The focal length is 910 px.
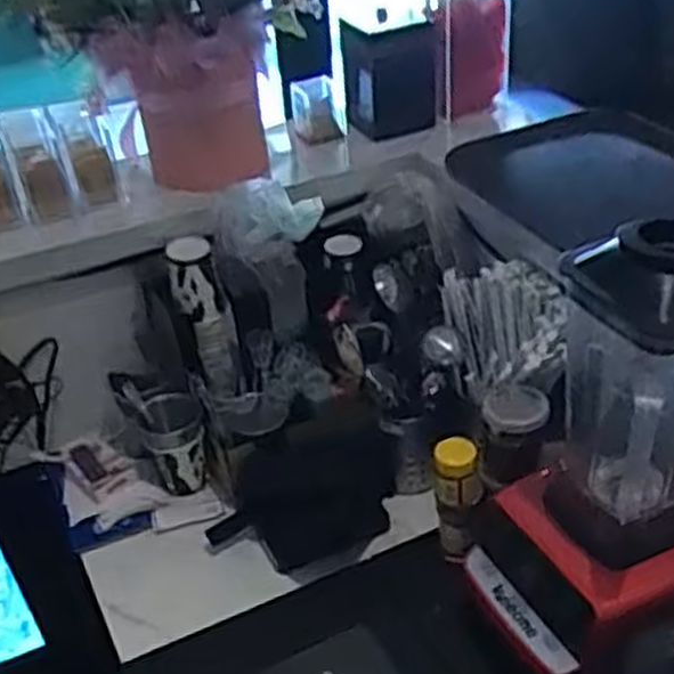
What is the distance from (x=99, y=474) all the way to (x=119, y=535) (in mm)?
84

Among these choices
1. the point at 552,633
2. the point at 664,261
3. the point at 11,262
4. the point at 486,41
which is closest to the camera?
the point at 664,261

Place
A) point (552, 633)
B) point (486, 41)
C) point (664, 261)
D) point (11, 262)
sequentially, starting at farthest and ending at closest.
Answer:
point (486, 41) > point (11, 262) > point (552, 633) > point (664, 261)

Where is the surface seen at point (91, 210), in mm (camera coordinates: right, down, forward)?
(-283, -143, 1105)

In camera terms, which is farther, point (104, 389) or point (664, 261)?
point (104, 389)

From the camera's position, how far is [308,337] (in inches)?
44.52

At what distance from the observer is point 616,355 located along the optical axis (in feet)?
2.38

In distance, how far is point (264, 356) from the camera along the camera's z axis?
3.729 feet

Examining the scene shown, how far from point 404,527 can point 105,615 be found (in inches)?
13.95

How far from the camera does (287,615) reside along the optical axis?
972 millimetres

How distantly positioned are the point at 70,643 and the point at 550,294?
0.90m

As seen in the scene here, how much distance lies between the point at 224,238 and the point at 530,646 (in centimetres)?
58.0

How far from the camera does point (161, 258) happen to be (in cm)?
111.0

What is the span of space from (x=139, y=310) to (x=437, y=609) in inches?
20.04

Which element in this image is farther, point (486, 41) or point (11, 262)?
point (486, 41)

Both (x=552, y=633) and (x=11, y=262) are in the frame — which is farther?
(x=11, y=262)

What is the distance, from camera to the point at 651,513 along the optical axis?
0.79 m

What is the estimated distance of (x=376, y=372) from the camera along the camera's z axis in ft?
3.58

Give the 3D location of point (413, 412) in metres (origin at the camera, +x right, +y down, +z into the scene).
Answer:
(0.089, 0.088, 1.043)

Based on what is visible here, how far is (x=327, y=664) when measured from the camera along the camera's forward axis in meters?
0.89

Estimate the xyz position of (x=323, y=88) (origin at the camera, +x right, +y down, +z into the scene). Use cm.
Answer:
(-1.5, -31.7, 122.5)

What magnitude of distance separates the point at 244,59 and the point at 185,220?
0.19m

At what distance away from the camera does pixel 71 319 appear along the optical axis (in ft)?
3.66
